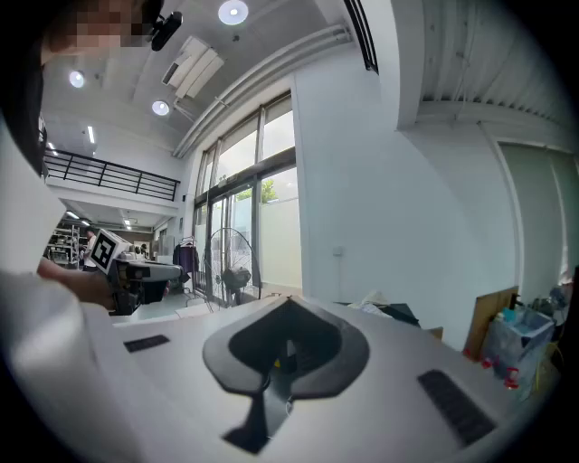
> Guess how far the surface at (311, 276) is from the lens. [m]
1.32
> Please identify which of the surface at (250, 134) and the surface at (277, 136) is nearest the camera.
surface at (277, 136)
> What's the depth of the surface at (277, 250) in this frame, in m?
1.94
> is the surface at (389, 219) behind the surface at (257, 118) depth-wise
No.
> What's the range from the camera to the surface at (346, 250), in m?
1.18
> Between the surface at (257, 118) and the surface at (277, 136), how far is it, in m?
1.04
